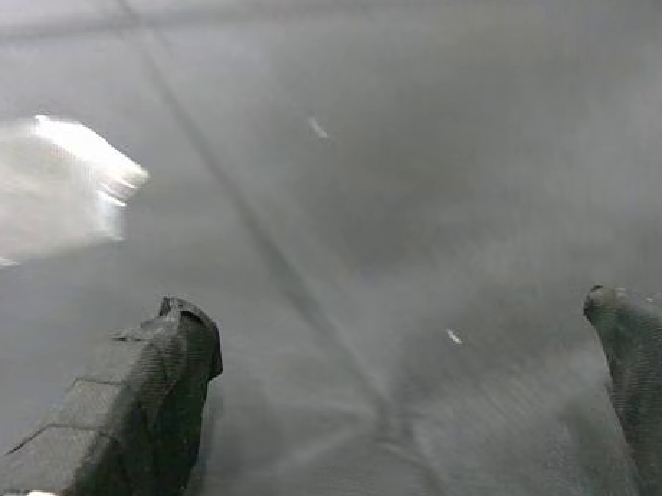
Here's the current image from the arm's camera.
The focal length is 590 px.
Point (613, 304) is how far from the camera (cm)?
about 10.3 cm
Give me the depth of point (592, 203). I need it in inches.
about 6.9 in
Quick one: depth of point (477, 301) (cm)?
about 14.3 cm
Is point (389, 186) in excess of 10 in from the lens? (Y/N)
N
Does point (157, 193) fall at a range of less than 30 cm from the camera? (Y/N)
Y
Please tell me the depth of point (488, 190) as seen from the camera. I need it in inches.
about 7.0 in
